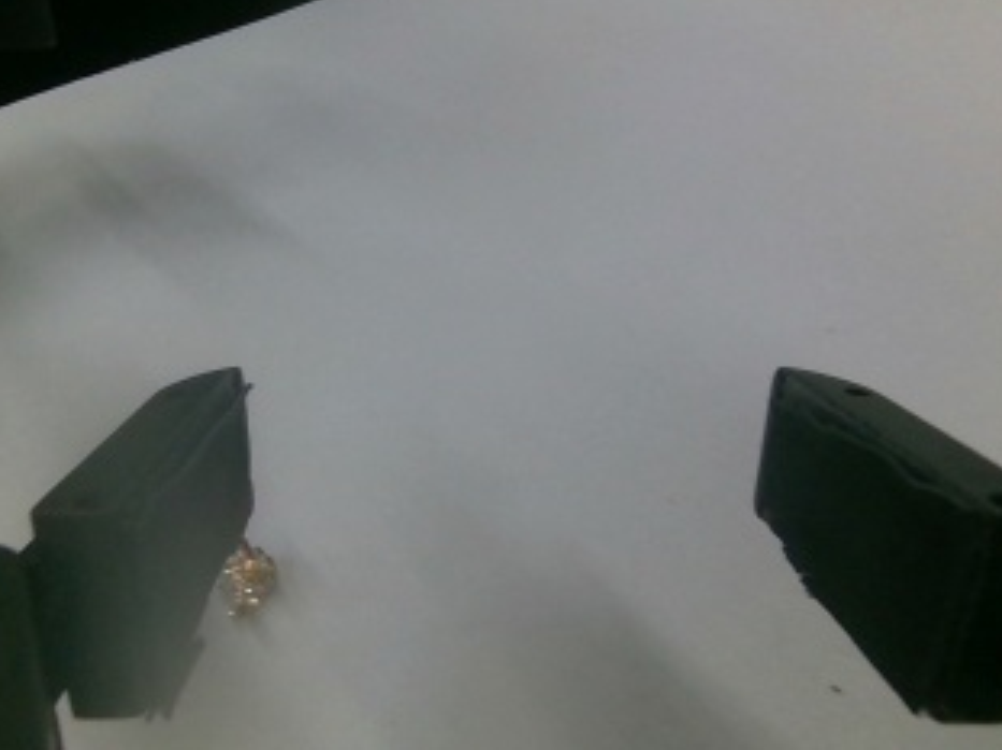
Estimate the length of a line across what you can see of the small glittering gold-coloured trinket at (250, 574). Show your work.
Actual span ≈ 1.4 cm
Endpoints: (231, 613), (261, 553)
Apparent span = √((261 - 231)² + (613 - 553)²) = 67 px
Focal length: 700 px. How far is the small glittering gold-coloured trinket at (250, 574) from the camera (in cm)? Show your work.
Distance from the camera = focal length · actual span / apparent span = 700 · 1.4 / 67 = 14.6 cm
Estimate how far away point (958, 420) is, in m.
0.16
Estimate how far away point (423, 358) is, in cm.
19.9
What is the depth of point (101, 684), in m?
0.07
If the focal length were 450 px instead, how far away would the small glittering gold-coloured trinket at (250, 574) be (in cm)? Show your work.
Distance from the camera = focal length · actual span / apparent span = 450 · 1.4 / 67 = 9.4 cm
